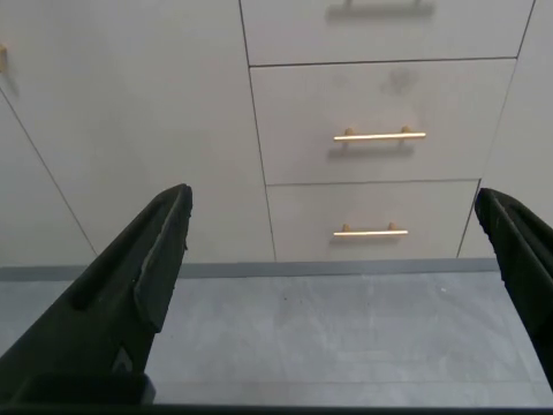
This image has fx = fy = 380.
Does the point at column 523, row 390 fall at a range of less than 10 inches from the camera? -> No.
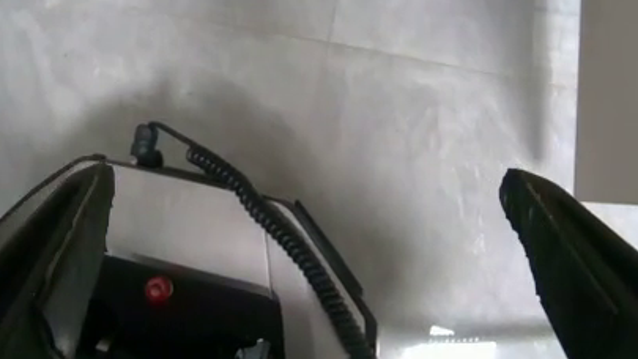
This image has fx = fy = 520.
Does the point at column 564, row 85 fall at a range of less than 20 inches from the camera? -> No.
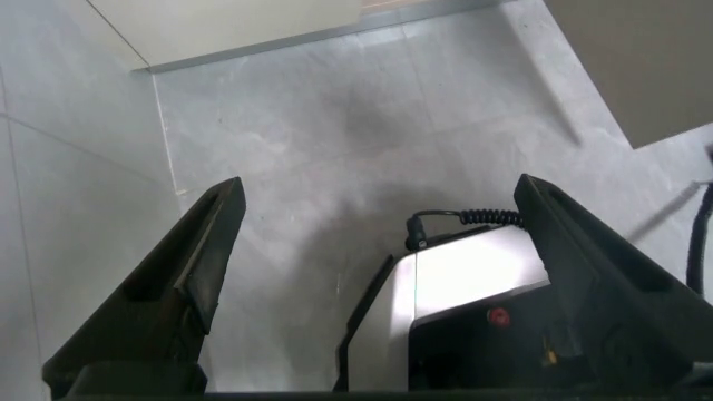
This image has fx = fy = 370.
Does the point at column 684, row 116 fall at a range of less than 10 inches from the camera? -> No.
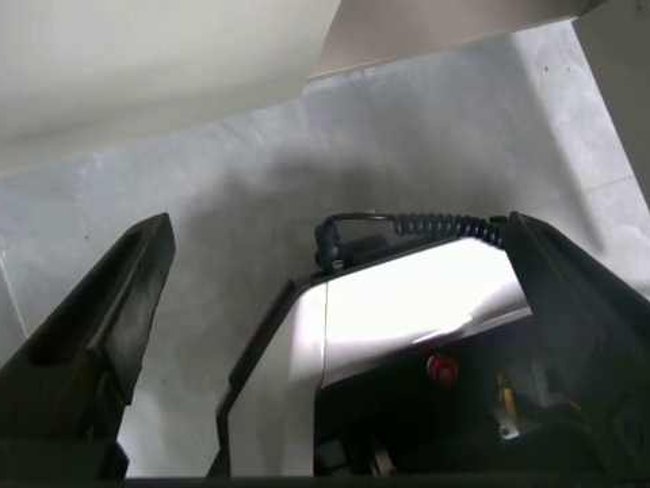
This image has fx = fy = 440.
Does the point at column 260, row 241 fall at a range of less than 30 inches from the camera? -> Yes.
